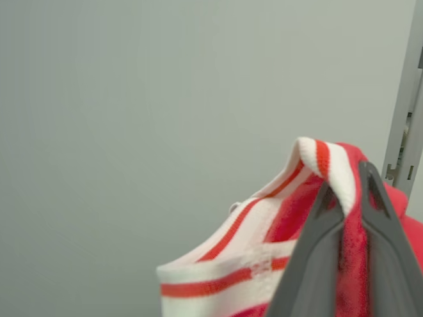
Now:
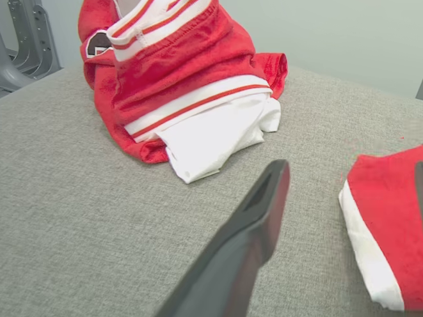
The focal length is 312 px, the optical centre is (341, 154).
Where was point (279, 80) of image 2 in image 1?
out of view
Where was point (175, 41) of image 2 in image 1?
out of view
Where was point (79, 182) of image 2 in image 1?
out of view
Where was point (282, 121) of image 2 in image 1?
out of view
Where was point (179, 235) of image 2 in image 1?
out of view
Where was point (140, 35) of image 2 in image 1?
out of view
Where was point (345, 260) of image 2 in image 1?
out of view
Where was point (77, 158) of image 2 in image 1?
out of view
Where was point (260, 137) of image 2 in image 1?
out of view
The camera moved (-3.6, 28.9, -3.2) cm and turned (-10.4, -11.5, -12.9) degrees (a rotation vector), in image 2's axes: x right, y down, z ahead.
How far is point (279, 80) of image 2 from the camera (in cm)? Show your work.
Match in image 1: out of view, so can't triangulate
Depth ≈ 38.3 cm
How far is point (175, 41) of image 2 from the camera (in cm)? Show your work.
Match in image 1: out of view, so can't triangulate
Depth ≈ 23.1 cm
